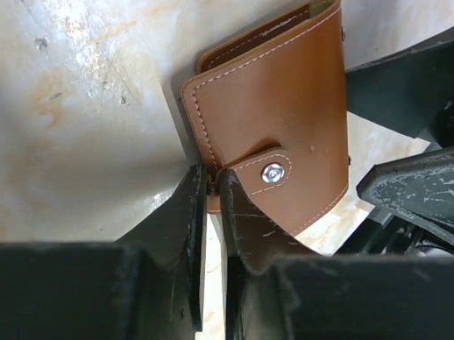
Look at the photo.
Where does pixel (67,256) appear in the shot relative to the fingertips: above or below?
below
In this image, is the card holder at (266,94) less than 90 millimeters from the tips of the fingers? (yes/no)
yes
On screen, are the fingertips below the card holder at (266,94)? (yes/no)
yes
